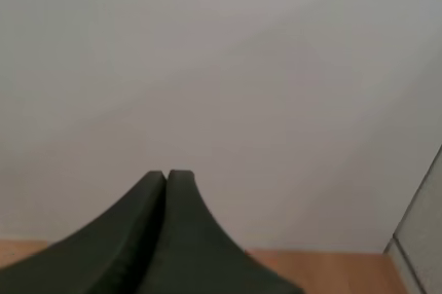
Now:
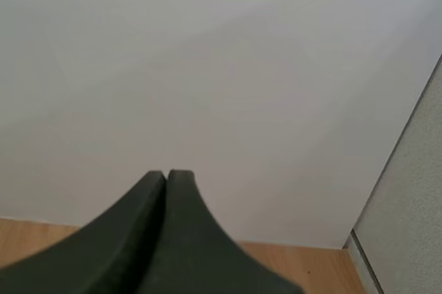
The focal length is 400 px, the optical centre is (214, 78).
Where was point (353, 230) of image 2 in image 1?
[394, 235]
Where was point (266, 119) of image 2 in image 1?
[299, 129]
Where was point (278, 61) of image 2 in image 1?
[310, 69]
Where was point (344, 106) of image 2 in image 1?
[384, 111]
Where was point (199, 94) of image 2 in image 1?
[227, 108]
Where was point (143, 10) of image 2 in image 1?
[161, 26]
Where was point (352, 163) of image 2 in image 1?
[392, 168]
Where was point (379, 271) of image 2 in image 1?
[426, 279]
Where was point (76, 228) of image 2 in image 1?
hidden
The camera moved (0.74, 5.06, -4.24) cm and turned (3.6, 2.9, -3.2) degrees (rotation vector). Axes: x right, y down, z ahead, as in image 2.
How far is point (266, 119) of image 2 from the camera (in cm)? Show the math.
In image 1: (299, 129)
Lens distortion: small
Corrected for the turn = (299, 129) rotated by (-3.6, -2.9, 3.2) degrees = (275, 158)
Parallax in y = 158 - 119 = 39 px
Pixels from centre = 158 - 78 = 80 px
Depth = (focal length * move down - pixels from centre * move ahead) / parallax = (400 * 5.06 - 80 * (-4.24)) / 39 = (2024 - (-339.2)) / 39 = 2363.2 / 39 = 60.6 cm
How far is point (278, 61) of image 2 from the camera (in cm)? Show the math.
In image 1: (310, 69)
Lens distortion: small
Corrected for the turn = (310, 69) rotated by (-3.6, -2.9, 3.2) degrees = (289, 99)
Parallax in y = 99 - 61 = 38 px
Pixels from centre = 99 - 78 = 21 px
Depth = (focal length * move down - pixels from centre * move ahead) / parallax = (400 * 5.06 - 21 * (-4.24)) / 38 = (2024 - (-89.04)) / 38 = 2113.04 / 38 = 55.6 cm
